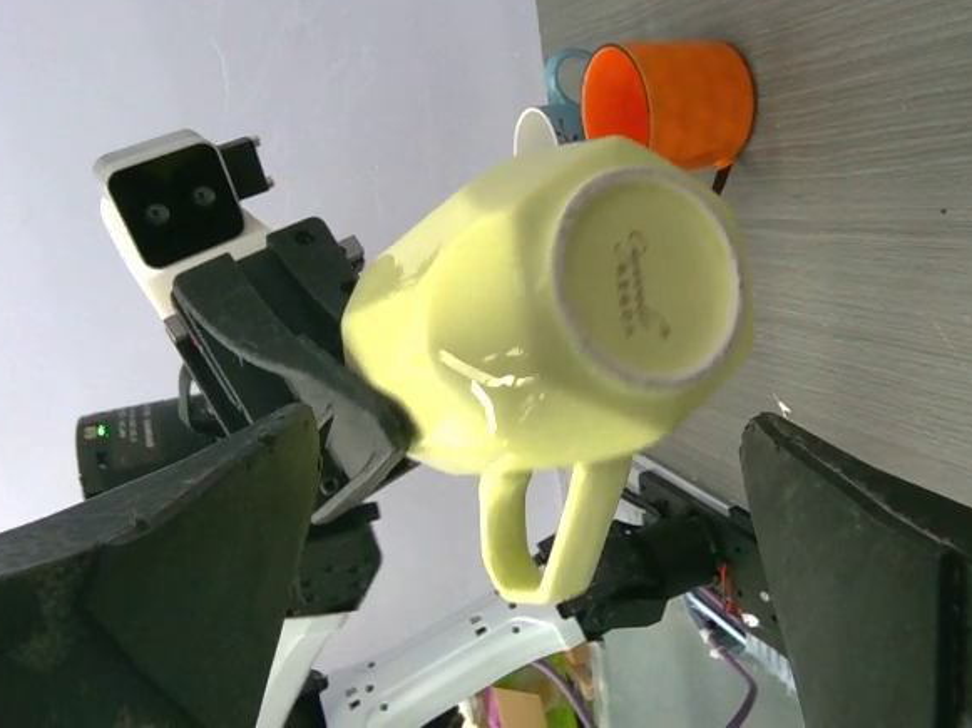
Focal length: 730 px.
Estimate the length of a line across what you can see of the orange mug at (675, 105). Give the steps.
Physical size ≈ 11.4 cm
Edge pixels: (583, 105), (755, 105)
Size in the image = 755 - 583 = 172 px
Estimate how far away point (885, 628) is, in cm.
8.7
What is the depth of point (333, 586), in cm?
37.0
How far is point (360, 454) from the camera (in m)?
0.21
